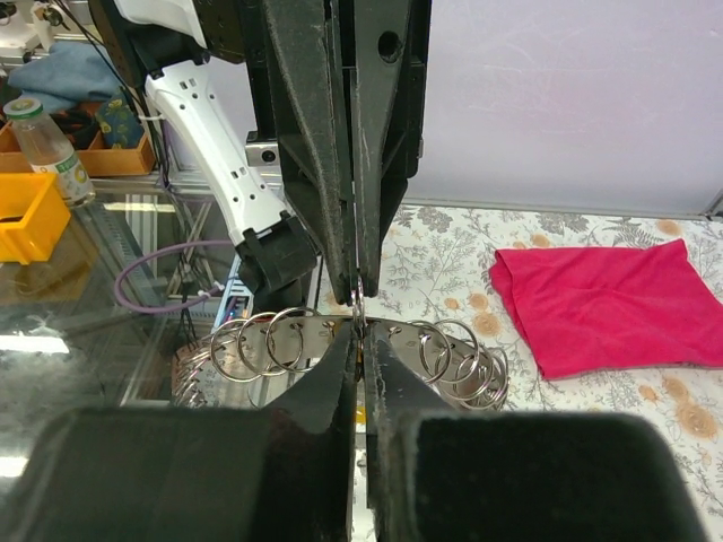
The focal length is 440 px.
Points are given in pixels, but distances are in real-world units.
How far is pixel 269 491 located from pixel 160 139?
0.83m

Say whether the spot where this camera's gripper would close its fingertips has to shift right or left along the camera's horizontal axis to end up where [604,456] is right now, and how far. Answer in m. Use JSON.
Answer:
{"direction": "right", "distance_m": 0.018}

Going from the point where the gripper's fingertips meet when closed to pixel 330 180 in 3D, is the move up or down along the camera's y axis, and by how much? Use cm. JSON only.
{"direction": "up", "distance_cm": 4.9}

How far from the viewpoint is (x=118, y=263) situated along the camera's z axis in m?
0.65

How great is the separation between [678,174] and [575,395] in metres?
0.50

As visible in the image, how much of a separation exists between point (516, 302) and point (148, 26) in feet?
1.76

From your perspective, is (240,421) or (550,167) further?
(550,167)

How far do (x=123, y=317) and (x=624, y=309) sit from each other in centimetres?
68.1

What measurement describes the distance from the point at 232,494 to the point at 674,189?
97.7 cm

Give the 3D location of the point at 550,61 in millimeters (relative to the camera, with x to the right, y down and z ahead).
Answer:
(272, -316, 644)

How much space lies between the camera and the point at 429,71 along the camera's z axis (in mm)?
666

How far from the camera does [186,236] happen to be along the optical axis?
2.289 feet

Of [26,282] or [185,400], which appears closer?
[185,400]

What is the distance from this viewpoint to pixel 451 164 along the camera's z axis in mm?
787

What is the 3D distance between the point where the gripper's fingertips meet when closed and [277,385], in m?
0.41

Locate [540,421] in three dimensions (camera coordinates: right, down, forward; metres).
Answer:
(0.013, 0.011, 0.034)

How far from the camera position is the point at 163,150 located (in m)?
0.76

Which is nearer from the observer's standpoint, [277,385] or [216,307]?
[277,385]

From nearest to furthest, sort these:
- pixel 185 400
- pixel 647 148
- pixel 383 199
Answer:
pixel 383 199
pixel 185 400
pixel 647 148

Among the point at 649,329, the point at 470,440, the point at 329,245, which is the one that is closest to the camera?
the point at 470,440

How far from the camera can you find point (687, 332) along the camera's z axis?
22.93 inches

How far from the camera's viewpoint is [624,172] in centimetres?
77.9

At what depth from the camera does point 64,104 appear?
2.692ft

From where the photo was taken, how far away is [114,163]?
2.490 feet

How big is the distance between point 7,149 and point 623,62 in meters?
1.01

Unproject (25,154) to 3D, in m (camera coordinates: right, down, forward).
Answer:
(-0.505, -0.181, 0.649)

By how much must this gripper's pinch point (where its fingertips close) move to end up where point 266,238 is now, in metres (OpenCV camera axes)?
(-0.108, -0.059, 0.335)
